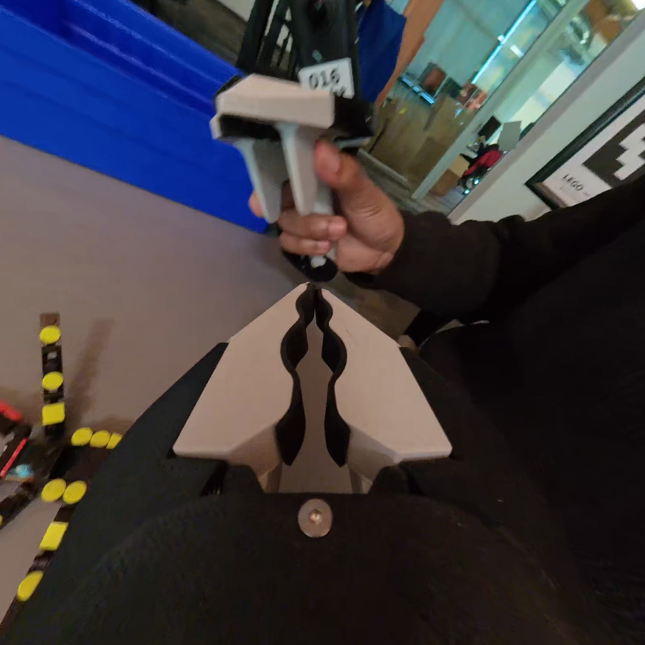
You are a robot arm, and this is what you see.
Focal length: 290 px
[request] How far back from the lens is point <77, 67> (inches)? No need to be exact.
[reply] Maybe 9 inches.
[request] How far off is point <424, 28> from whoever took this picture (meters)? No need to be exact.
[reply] 1.98 meters, roughly.
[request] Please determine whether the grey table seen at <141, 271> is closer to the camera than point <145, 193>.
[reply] yes
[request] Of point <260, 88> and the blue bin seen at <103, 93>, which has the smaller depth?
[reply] point <260, 88>
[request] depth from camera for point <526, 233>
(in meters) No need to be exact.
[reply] Depth: 0.33 meters.
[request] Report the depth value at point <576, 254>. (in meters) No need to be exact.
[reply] The depth is 0.30 meters.
